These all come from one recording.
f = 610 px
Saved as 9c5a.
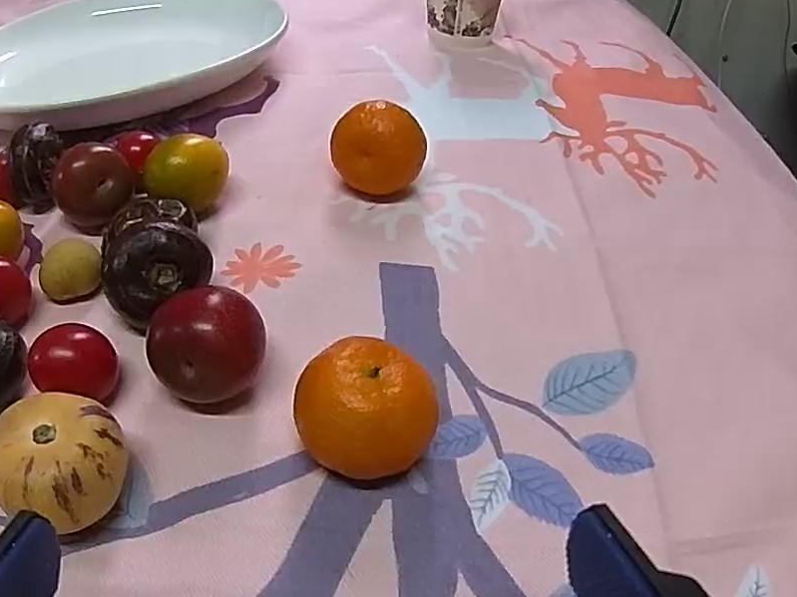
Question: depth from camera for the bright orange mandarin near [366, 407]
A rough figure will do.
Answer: 0.17 m

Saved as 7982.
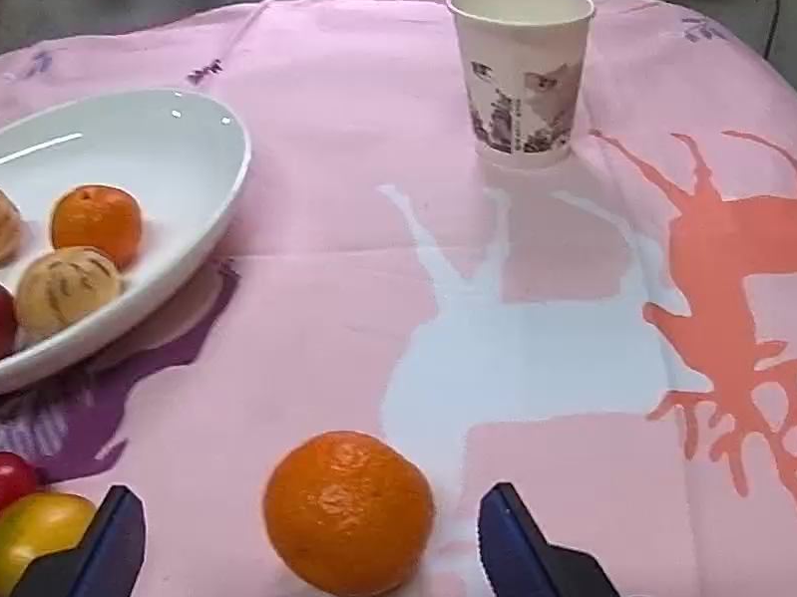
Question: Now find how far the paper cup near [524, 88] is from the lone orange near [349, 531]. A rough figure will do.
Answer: 0.22 m

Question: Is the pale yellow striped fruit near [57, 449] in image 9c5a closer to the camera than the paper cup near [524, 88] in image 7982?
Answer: Yes

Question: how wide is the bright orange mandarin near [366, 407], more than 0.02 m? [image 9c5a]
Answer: Yes

